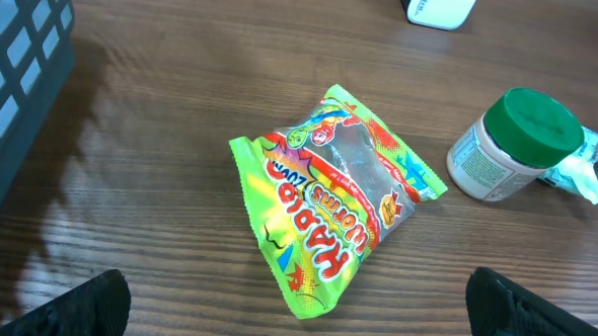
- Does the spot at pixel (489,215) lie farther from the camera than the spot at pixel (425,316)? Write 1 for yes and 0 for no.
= 1
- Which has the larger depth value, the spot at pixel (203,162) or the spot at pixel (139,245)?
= spot at pixel (203,162)
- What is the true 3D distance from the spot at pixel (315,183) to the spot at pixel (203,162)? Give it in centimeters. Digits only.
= 9.5
